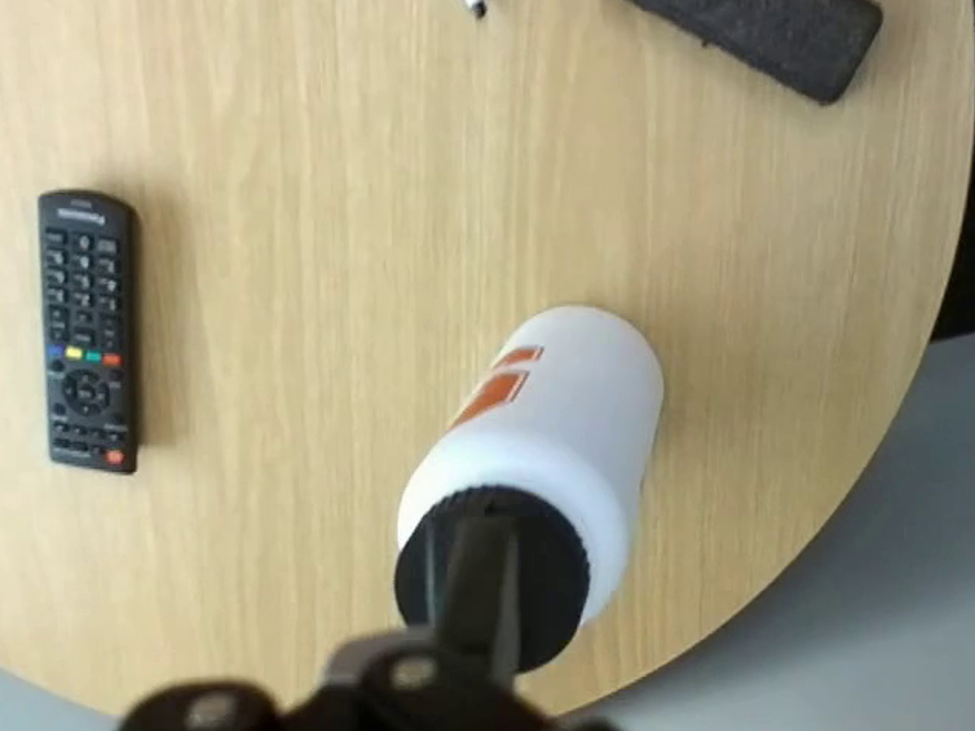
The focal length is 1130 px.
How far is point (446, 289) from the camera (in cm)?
61.2
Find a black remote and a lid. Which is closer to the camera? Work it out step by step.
Black remote: at (84, 219), depth ≈ 59.4 cm
Lid: at (551, 566), depth ≈ 38.9 cm
Depths: 38.9 < 59.4
Answer: lid
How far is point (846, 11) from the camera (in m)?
0.516
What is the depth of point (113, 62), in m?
0.589
